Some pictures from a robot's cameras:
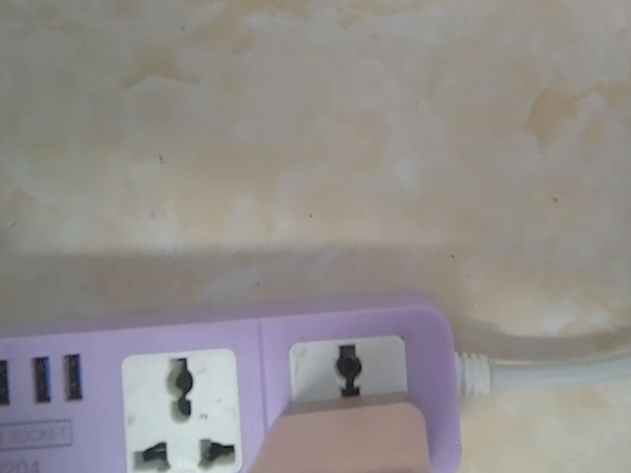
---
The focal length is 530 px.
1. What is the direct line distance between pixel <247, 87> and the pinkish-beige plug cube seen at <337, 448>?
11.1 cm
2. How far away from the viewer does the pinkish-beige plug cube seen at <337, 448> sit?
12.8 cm
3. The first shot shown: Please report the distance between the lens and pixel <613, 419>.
17.2 cm
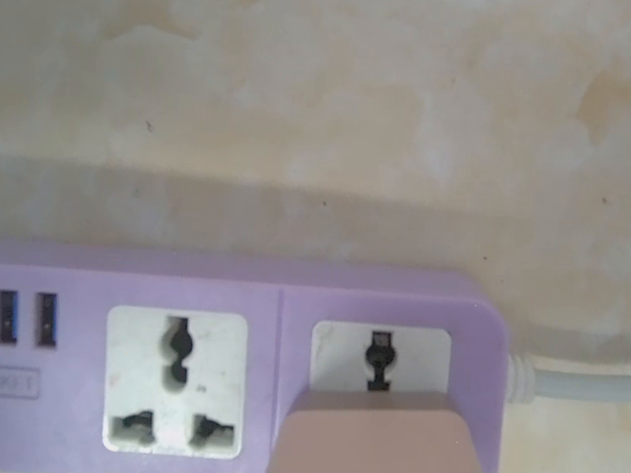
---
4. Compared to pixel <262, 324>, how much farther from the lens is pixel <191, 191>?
2.9 cm
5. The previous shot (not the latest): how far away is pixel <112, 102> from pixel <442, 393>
14.0 cm
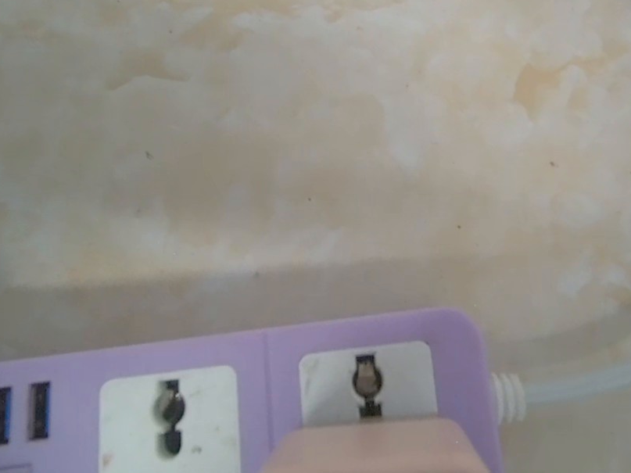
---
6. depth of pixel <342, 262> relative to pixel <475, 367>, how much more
4.7 cm
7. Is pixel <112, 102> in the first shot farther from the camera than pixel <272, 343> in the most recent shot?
yes
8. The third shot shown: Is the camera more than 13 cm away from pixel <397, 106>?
yes
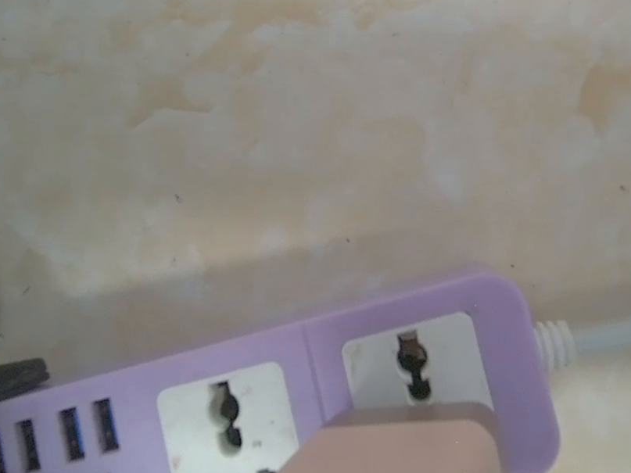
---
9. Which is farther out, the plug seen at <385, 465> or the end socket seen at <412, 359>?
the end socket
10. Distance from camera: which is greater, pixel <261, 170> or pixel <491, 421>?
pixel <261, 170>
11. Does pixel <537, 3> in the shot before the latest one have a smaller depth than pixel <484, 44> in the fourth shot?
no
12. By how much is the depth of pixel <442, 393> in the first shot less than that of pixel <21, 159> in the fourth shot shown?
3.2 cm
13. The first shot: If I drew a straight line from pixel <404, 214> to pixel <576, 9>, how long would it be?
8.8 cm
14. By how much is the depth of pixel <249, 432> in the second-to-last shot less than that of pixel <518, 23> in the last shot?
2.1 cm
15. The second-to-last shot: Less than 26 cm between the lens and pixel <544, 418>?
yes
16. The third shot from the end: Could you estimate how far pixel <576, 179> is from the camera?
14.7 cm
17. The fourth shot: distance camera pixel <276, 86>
16.3 cm
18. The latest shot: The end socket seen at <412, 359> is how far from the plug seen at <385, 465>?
3.5 cm
